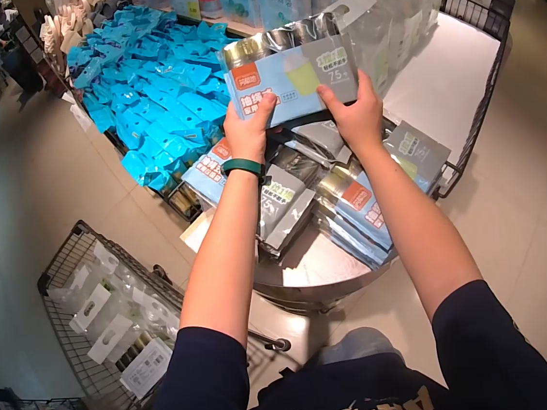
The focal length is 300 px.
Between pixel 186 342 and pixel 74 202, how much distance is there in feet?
7.518

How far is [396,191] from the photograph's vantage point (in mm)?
390

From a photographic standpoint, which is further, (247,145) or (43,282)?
(43,282)

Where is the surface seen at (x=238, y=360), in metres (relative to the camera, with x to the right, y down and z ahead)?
(-0.040, 0.175, 0.299)

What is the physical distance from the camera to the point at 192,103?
21.87 inches

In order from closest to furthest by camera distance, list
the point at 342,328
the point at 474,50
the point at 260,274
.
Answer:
the point at 260,274 → the point at 474,50 → the point at 342,328

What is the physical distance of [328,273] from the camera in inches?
21.49

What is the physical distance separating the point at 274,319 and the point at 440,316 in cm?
134.2

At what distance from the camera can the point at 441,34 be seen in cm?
75.5

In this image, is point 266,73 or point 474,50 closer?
point 266,73

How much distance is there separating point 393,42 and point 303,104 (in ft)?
1.165

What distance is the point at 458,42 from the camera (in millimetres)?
732

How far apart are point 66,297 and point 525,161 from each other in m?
2.455

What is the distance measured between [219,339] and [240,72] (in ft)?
1.257

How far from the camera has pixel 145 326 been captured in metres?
0.937

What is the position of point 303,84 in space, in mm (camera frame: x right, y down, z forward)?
(47, -184, 429)

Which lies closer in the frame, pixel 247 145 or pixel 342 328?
pixel 247 145

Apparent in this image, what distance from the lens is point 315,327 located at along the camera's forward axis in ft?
4.426

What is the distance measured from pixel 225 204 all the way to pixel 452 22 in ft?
3.329

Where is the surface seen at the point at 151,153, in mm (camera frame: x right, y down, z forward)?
(-231, -95, 525)

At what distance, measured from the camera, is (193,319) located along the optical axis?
32.3 cm

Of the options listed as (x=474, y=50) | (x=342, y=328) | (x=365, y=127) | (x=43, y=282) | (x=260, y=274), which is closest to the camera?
(x=365, y=127)

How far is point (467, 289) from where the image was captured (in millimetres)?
288
